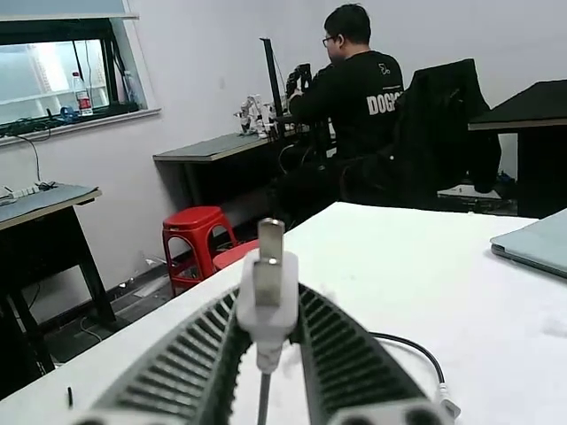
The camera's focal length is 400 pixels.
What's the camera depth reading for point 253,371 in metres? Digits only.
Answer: 0.36
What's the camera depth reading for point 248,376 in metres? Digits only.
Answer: 0.36
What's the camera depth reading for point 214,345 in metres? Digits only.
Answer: 0.10
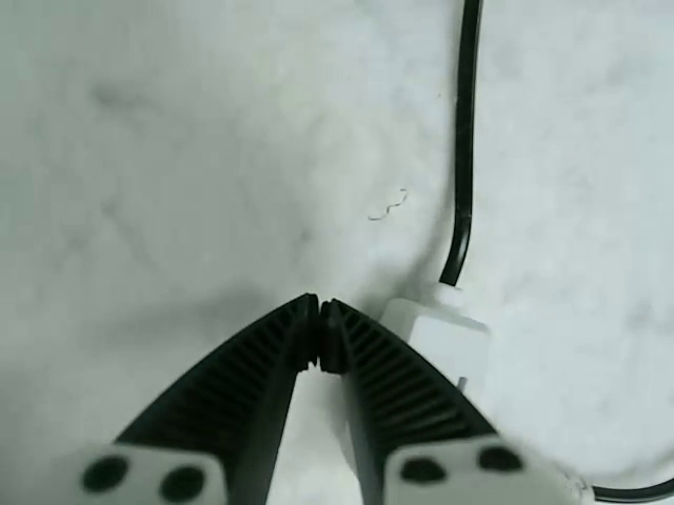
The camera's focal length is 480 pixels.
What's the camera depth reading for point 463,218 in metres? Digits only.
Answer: 0.17
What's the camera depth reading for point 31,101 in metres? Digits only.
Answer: 0.14
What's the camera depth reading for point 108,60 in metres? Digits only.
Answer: 0.14
